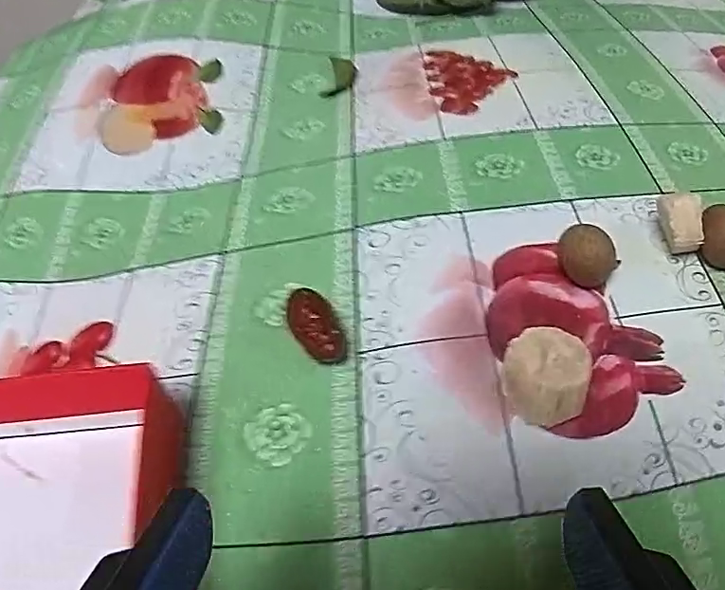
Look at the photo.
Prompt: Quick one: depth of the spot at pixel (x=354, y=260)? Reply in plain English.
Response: The distance from the camera to the spot at pixel (x=354, y=260) is 236 mm.

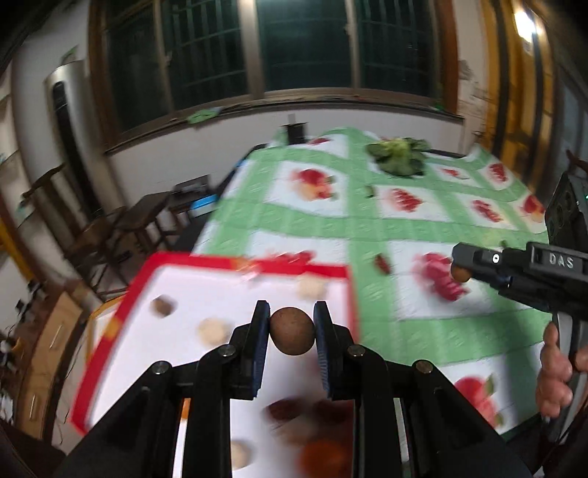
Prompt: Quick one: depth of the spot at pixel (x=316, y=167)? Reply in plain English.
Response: The distance from the camera to the spot at pixel (x=316, y=167) is 439 mm.

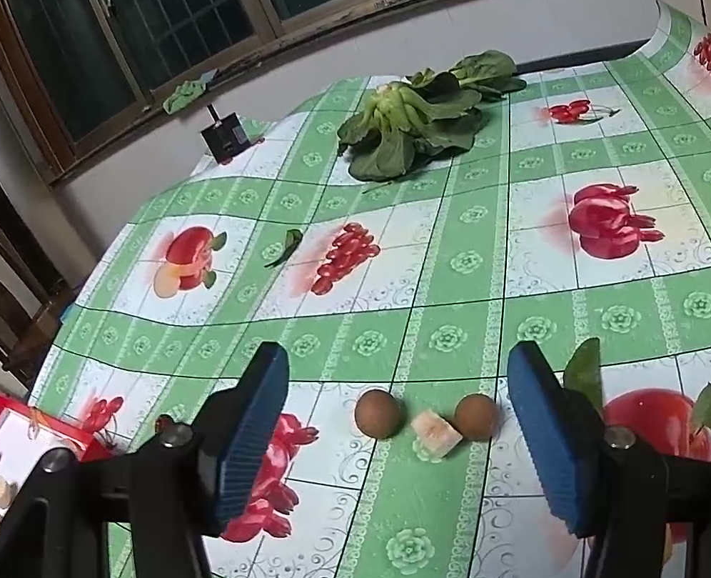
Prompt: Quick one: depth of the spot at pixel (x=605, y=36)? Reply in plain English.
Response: The distance from the camera to the spot at pixel (x=605, y=36) is 963 mm.

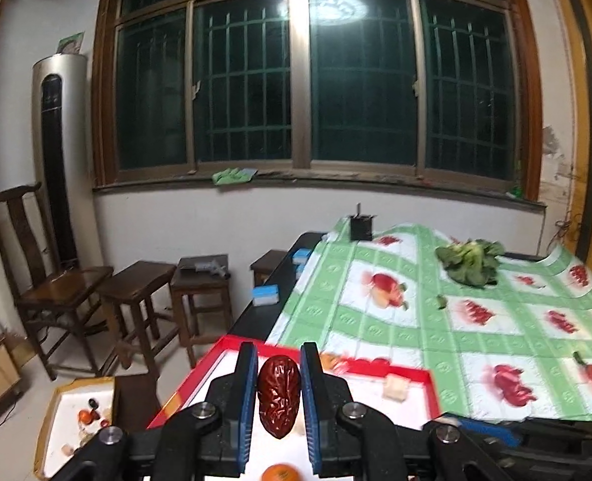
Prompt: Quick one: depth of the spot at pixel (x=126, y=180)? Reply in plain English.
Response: The distance from the camera to the spot at pixel (x=126, y=180) is 1756 mm.

